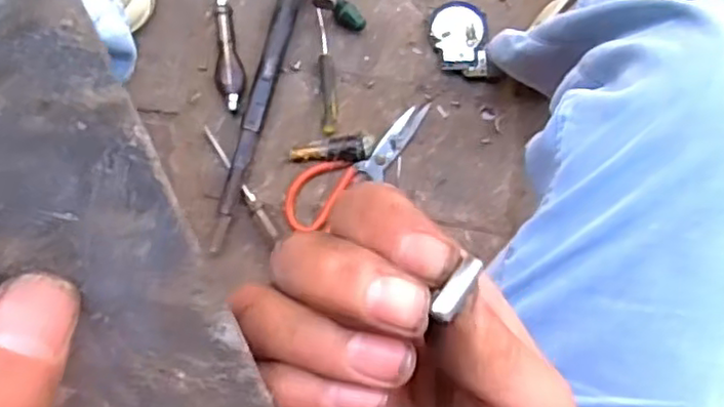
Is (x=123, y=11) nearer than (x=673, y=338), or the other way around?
(x=673, y=338)

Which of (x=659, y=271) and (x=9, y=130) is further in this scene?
(x=659, y=271)

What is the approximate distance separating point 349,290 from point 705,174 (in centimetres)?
21.7

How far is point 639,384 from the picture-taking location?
328 mm

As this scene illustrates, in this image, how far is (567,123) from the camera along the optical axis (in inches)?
14.45

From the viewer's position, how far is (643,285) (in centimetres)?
31.7

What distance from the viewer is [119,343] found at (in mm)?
148

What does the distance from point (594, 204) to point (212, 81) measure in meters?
0.530

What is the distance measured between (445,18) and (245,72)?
0.230m

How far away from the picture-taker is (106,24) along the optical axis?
0.629 m

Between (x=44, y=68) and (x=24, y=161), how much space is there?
1.9 cm

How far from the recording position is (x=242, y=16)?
753 mm

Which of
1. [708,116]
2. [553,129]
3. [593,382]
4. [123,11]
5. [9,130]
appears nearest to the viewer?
[9,130]

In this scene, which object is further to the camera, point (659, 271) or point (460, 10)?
point (460, 10)

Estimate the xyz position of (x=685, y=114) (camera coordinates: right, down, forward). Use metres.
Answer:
(0.148, -0.041, 0.302)

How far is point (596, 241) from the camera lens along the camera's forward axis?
33.0 cm

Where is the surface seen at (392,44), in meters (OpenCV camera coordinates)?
(0.035, -0.180, 0.758)

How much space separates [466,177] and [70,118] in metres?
0.659

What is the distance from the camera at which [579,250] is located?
33.6 centimetres

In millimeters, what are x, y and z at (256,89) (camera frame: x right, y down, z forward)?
(-112, -123, 732)

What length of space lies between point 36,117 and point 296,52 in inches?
25.60

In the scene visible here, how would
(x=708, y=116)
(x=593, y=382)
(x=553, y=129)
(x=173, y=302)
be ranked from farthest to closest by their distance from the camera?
(x=553, y=129) > (x=593, y=382) > (x=708, y=116) > (x=173, y=302)

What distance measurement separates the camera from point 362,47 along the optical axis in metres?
0.757
